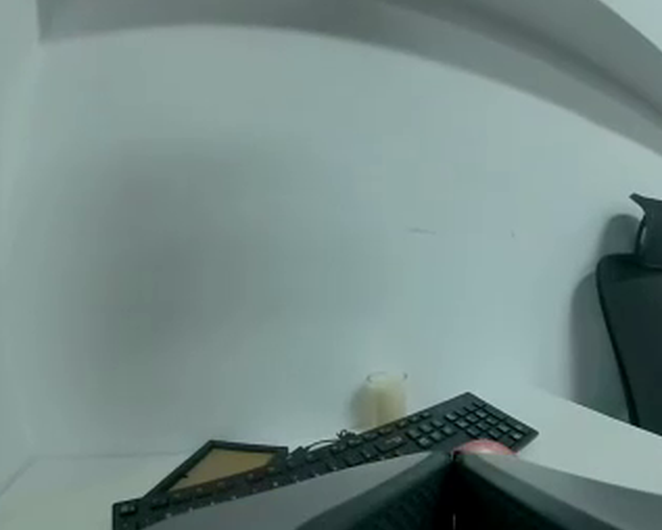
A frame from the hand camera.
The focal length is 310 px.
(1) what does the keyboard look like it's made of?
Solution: it looks like it's made of black plastic.
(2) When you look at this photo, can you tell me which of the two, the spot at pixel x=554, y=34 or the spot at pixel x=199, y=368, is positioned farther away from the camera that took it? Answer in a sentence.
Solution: It would be the spot at pixel x=554, y=34.
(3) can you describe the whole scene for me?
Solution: a black keyboard lies on a white surface in front of a plain pale wall, with a dark-edged frame and a clear jar holding something cream-coloured nearby. part of a black chair shows at the right edge. the dark gripper reaches in from the bottom, with something pinkish-red near its tip.
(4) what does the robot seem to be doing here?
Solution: possibly handling or moving items on a desk
